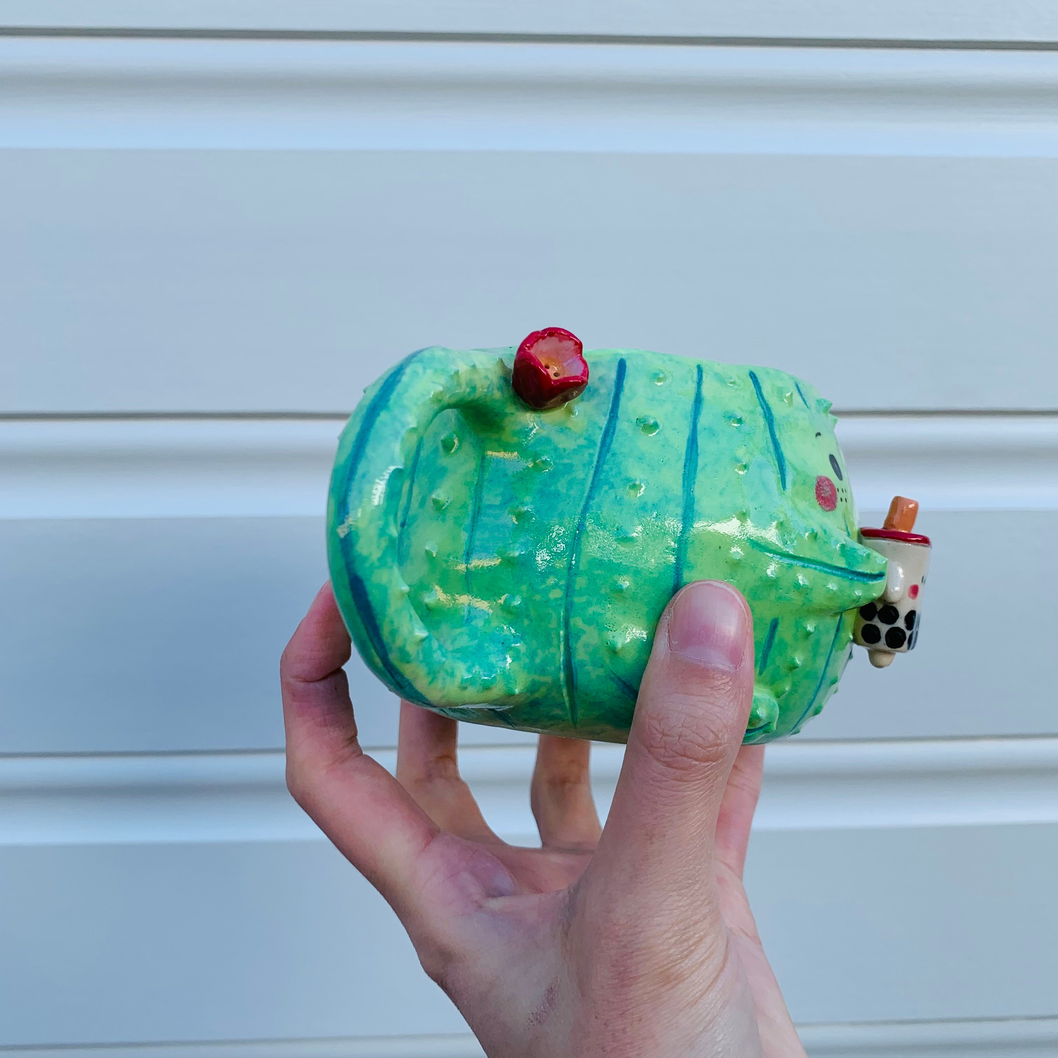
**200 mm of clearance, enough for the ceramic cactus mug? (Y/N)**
Y.

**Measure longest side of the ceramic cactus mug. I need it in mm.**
106

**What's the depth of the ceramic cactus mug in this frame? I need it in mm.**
275

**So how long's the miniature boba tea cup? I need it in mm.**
35

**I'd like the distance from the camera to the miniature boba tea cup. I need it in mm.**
302

